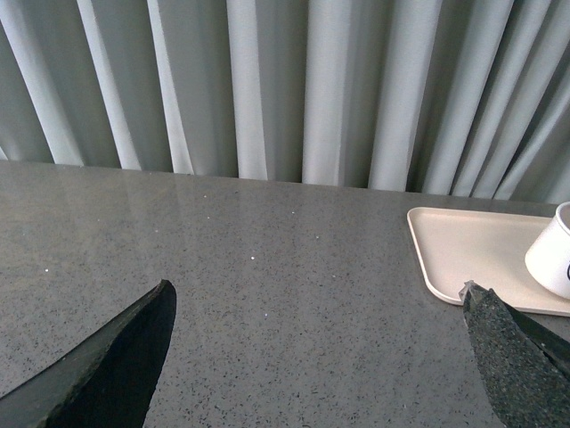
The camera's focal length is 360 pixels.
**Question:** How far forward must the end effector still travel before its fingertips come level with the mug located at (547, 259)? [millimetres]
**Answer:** 246 millimetres.

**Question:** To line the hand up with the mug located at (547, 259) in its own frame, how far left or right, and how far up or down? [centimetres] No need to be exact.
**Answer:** 29 centimetres right, 17 centimetres down.

